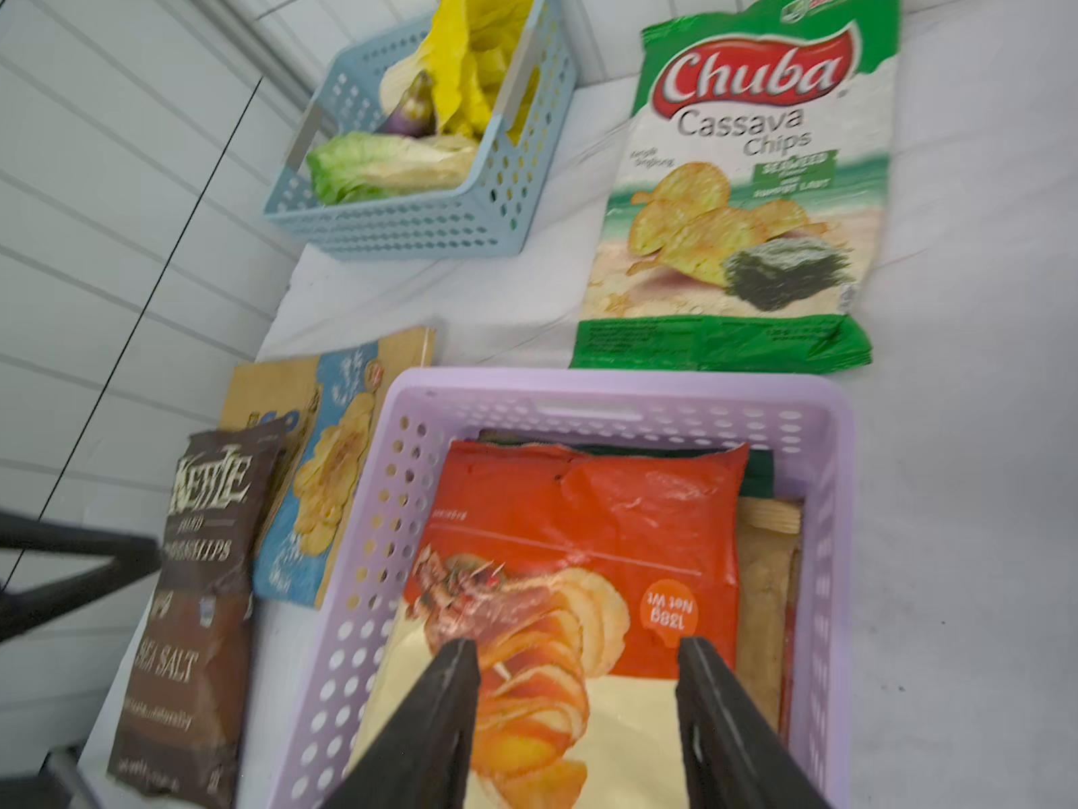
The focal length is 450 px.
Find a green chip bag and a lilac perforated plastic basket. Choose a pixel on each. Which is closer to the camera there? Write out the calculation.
Green chip bag: pixel (744, 217), depth: about 29.8 cm
Lilac perforated plastic basket: pixel (631, 408), depth: about 23.4 cm
Depths: 23.4 < 29.8
Answer: lilac perforated plastic basket
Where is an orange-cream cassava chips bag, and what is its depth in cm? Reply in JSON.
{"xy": [577, 557], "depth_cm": 23.0}
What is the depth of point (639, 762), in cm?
19.2
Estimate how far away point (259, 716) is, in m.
0.36
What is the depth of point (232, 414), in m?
0.47
